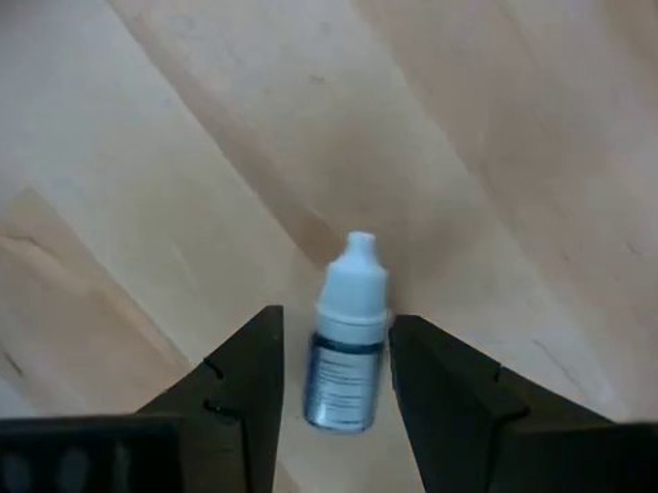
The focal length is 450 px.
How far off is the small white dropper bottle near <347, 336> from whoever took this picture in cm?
I'd estimate 10.8 centimeters.
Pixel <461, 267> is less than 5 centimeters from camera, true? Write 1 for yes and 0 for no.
0
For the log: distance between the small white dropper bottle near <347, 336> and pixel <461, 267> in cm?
They're about 3.8 centimeters apart.
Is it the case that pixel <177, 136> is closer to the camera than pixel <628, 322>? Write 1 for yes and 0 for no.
1
